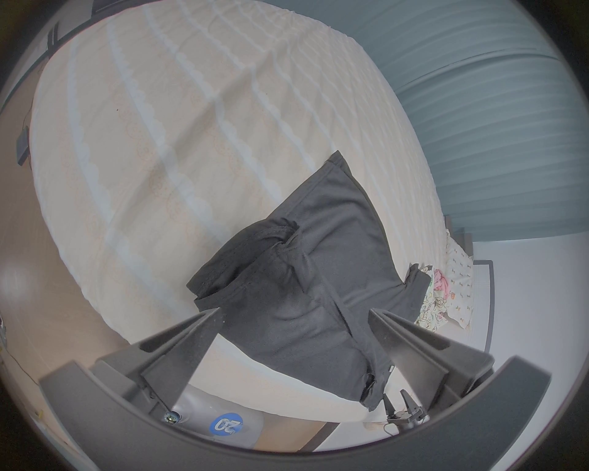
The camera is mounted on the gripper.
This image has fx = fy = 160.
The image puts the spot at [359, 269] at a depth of 250 millimetres.
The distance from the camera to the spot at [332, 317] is 210 millimetres.
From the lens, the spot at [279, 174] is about 186 millimetres away.
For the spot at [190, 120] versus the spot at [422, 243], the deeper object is the spot at [422, 243].
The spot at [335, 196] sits 229 millimetres from the camera.
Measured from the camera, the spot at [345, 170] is 242 millimetres away.
